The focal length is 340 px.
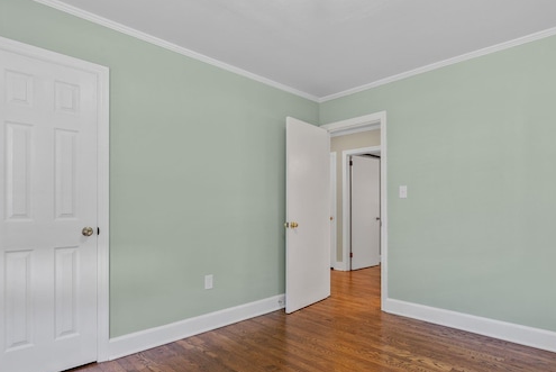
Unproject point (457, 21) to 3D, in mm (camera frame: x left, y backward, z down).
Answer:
(-1352, -2583, -1224)

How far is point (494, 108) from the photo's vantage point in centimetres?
295

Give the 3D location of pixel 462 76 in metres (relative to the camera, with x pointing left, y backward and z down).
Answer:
(-1.72, -3.17, -1.01)

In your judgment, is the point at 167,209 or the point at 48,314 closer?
the point at 48,314

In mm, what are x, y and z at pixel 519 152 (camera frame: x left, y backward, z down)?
(-2018, -2790, -277)

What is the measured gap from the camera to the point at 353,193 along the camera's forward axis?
598 cm

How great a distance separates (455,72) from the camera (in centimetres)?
321

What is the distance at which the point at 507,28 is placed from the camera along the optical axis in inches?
105

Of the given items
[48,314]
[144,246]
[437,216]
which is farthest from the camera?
[437,216]

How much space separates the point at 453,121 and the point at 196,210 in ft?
8.34

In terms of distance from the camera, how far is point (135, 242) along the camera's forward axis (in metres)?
2.68

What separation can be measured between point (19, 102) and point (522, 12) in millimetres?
3469

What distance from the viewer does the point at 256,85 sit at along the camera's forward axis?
12.1 feet

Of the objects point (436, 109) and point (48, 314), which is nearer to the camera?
point (48, 314)

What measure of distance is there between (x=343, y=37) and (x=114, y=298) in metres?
2.72

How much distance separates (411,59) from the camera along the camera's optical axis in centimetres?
322

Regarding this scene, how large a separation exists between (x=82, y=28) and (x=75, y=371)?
7.88 feet

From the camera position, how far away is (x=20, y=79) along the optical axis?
227 centimetres

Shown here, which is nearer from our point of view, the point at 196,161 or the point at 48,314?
the point at 48,314

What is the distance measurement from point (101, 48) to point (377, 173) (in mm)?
5186

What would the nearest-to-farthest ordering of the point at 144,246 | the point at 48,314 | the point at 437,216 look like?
the point at 48,314 < the point at 144,246 < the point at 437,216

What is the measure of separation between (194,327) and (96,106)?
1.97m

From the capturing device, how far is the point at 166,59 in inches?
117
